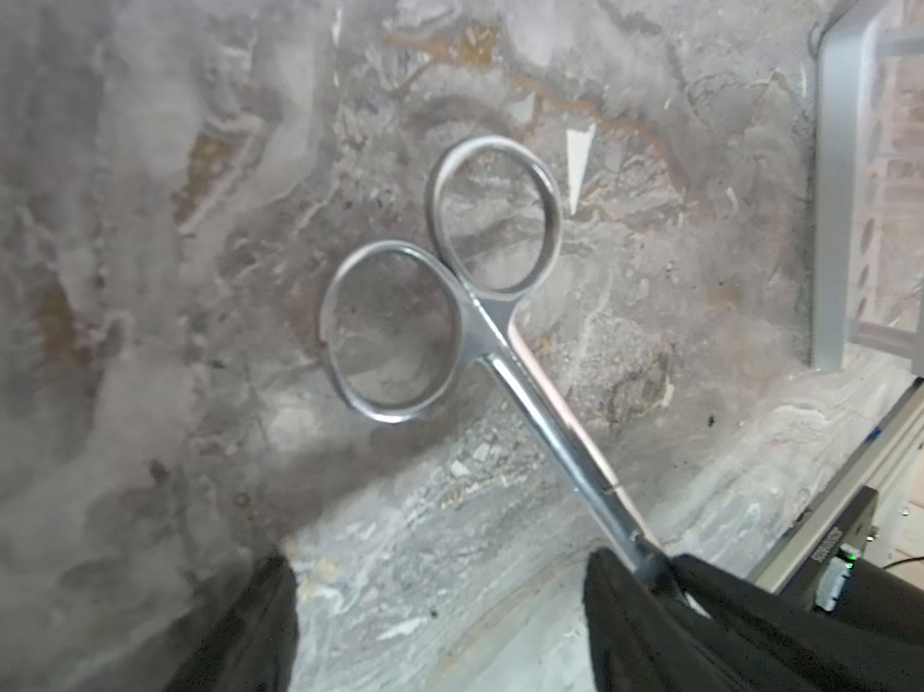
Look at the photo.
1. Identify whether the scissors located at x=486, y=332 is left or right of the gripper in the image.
right
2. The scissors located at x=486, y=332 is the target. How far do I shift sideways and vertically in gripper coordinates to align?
right: 1.1 centimetres, up: 3.1 centimetres
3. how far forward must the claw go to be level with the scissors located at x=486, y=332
approx. 3.3 centimetres
